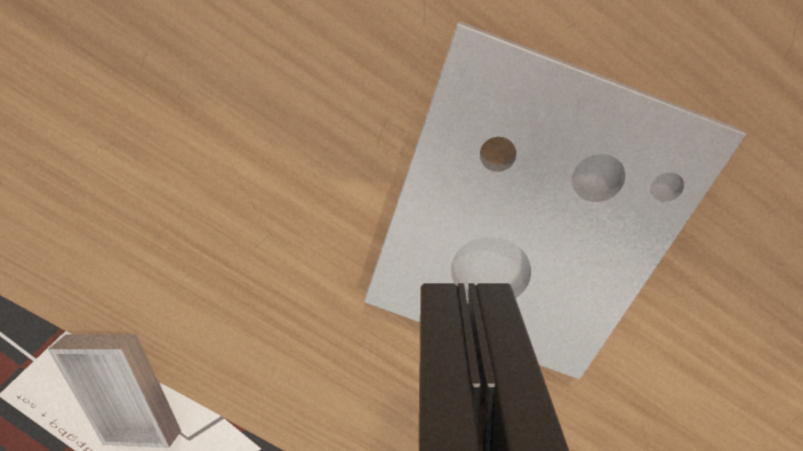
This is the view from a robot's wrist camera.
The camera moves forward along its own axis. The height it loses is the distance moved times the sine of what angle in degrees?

62

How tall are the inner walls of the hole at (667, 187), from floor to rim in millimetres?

4

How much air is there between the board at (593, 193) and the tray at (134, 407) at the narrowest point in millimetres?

123

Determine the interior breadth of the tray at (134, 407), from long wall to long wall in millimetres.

34

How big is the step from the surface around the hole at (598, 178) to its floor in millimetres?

7

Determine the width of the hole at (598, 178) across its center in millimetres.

17

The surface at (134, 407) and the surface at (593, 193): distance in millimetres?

255

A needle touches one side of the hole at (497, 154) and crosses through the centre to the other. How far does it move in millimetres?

12

